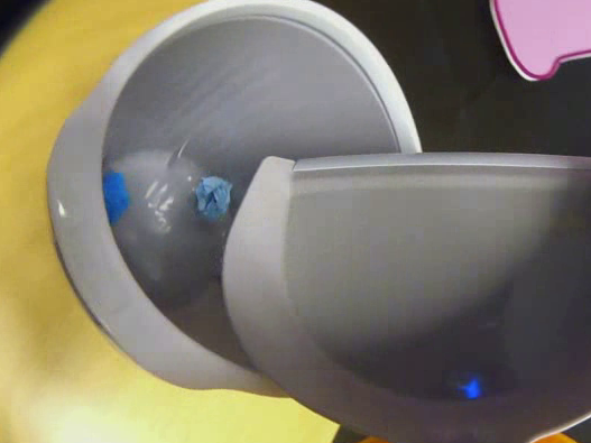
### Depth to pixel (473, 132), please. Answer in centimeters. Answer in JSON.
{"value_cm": 41.3}

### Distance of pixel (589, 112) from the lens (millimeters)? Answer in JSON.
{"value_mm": 284}

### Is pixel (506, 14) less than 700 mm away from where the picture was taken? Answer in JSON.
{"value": true}

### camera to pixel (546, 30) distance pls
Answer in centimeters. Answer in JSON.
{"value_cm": 27.1}

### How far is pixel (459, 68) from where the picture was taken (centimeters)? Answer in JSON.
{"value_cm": 37.4}

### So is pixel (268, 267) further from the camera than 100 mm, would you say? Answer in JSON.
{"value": true}

